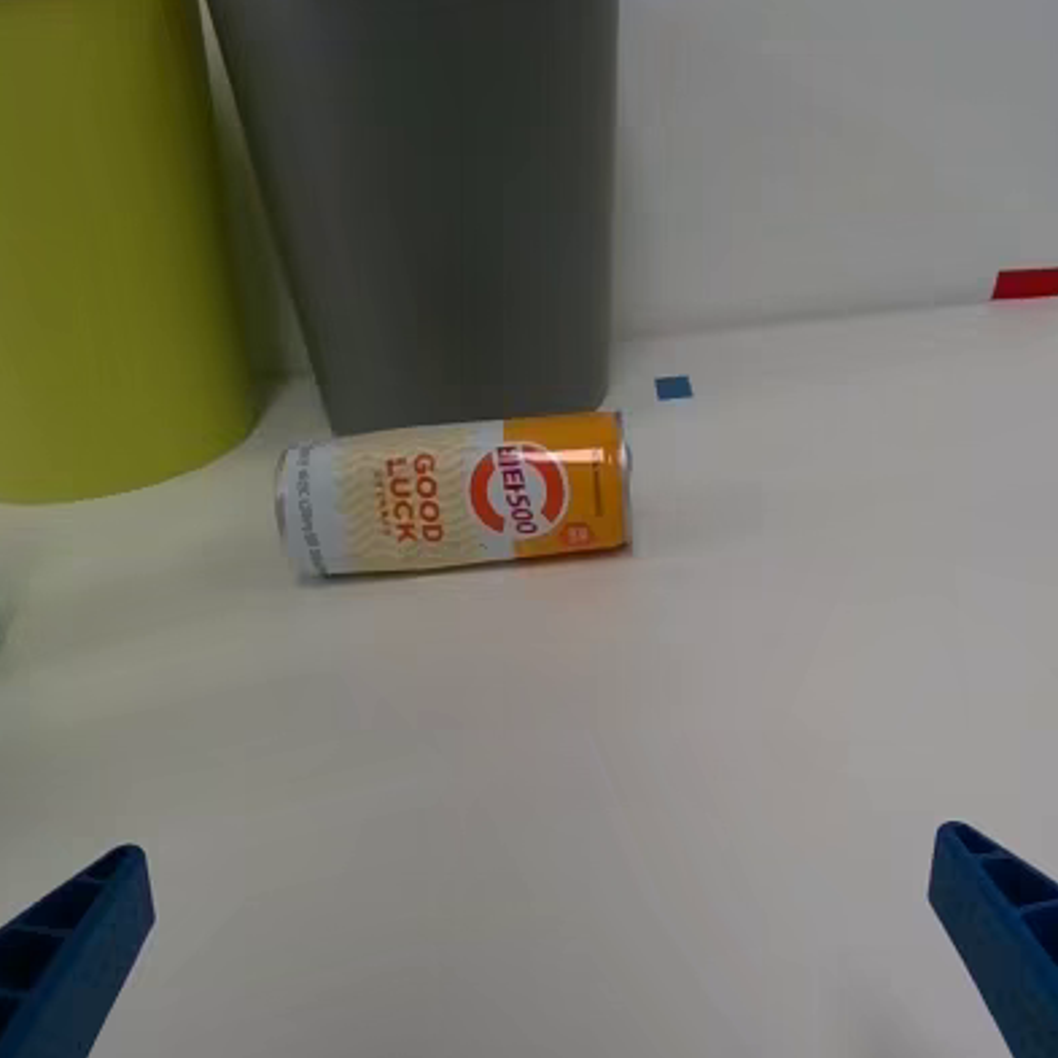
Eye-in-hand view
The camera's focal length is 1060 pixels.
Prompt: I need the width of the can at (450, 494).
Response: 5.4 cm.

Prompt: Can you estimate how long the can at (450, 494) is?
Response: 13.0 cm.

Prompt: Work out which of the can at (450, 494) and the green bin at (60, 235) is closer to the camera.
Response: The can.

